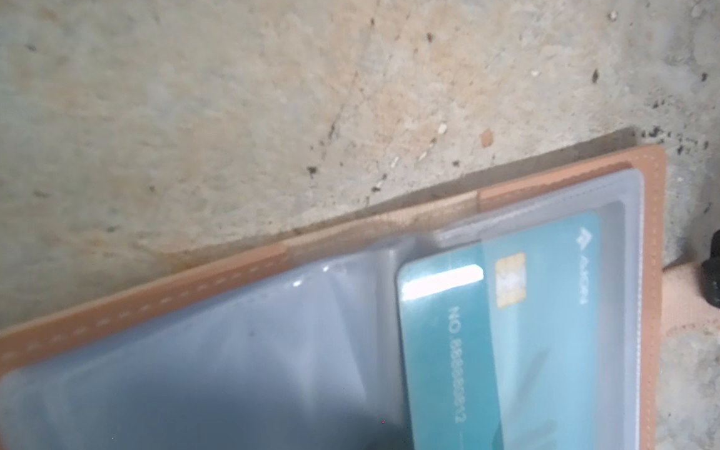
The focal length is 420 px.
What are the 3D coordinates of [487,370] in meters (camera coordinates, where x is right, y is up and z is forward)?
(0.033, -0.036, 0.107)

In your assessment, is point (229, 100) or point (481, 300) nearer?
point (229, 100)

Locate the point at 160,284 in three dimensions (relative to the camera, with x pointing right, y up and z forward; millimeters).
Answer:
(-35, -10, 76)

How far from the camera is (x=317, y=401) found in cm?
9.1

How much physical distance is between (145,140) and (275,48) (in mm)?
26

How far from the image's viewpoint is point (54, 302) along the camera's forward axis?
0.07m

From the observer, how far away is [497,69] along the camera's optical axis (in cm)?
9.3

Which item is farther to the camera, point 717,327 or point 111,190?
point 717,327

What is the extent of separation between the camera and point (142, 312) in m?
0.08

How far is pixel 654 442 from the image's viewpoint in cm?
14.4

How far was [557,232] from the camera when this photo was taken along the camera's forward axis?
0.11 meters

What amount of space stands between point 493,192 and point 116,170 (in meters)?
0.08

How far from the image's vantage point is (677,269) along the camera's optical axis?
130 millimetres

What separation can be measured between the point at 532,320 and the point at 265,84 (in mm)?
86

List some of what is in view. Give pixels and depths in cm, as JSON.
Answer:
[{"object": "teal VIP credit card", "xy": [527, 374], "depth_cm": 11.3}]

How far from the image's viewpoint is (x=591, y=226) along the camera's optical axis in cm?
11.0

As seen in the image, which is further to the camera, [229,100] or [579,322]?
[579,322]
